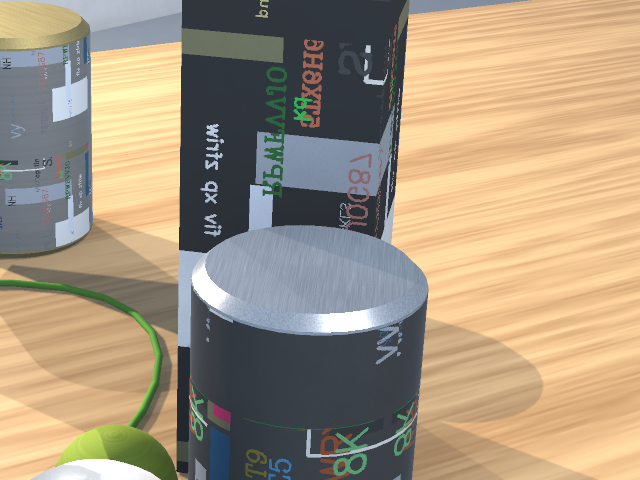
The distance between the lens and the surface at (266, 303) is 43.7 cm.
The camera is separated from the surface at (255, 340) by 43.5 cm.
From the viewpoint of this photo, the surface at (454, 56) is 107.5 cm away.
Looking through the camera, the surface at (97, 165) is about 83.9 cm away.
